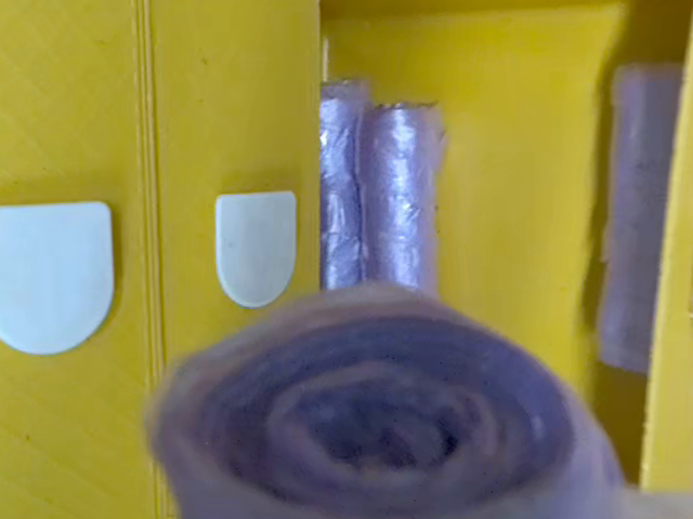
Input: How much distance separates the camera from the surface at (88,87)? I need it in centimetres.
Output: 19.1 cm.
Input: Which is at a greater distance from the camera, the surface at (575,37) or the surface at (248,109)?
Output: The surface at (575,37).
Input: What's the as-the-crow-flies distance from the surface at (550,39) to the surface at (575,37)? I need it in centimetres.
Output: 1.0 cm.
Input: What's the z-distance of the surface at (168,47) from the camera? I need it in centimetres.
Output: 20.8 cm.
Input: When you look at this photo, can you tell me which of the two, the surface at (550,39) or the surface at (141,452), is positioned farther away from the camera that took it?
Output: The surface at (550,39).
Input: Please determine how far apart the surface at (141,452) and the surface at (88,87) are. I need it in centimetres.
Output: 9.6 cm.
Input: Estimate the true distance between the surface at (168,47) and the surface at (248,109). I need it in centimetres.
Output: 3.4 cm.
